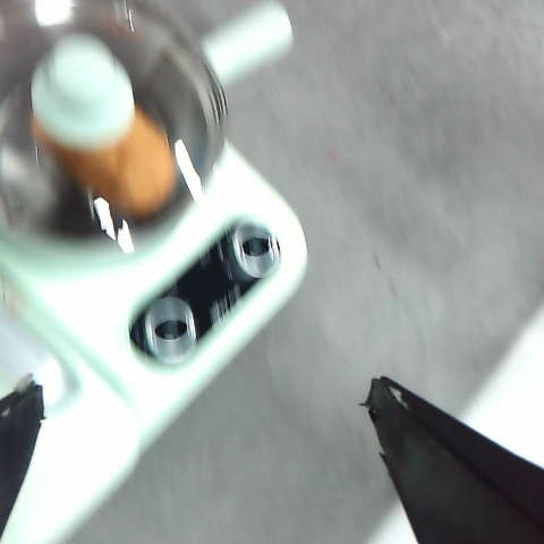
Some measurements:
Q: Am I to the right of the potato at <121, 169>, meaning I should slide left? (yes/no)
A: Yes.
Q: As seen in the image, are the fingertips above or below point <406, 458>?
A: In the image, the fingertips are above point <406, 458>.
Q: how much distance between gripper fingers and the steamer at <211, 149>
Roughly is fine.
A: Something like 19 centimetres.
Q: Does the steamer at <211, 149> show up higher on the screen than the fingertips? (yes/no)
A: Yes.
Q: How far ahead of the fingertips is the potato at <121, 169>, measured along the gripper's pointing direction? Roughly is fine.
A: Approx. 18 centimetres.
